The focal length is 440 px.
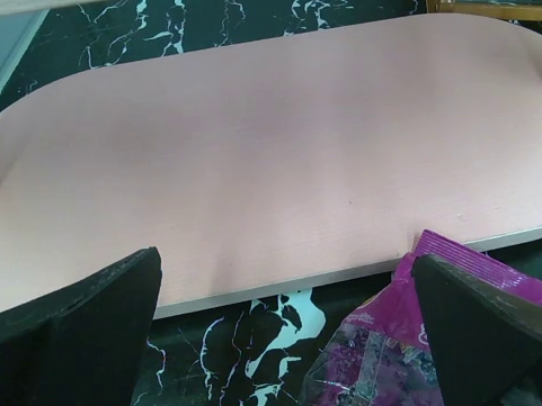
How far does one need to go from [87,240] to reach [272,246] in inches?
3.78

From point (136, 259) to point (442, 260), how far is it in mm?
96

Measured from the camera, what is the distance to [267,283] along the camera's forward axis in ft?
0.690

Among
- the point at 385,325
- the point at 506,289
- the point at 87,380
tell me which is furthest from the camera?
the point at 506,289

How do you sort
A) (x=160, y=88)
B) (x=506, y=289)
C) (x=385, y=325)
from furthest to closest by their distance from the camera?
1. (x=160, y=88)
2. (x=506, y=289)
3. (x=385, y=325)

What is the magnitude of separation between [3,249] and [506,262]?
0.875 ft

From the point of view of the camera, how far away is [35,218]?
24.1 centimetres

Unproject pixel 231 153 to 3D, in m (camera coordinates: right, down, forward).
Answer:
(-0.022, -0.028, 0.254)

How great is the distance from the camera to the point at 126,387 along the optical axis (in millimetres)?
122

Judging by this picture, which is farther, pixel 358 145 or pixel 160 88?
pixel 160 88

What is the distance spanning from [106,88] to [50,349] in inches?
9.55

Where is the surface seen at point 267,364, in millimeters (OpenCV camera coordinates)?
(-2, 80, 215)

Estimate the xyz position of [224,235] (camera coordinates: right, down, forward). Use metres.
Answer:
(-0.023, 0.017, 0.225)

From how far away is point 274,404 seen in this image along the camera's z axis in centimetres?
20.5

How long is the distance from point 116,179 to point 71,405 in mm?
175

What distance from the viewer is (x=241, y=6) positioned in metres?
0.378

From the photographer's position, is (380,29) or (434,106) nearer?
(434,106)

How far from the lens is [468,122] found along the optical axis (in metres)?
0.251

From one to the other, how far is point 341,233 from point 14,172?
0.190m

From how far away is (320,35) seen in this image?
1.000 ft

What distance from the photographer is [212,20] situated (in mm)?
369

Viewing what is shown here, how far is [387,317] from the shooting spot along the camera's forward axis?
0.553 ft
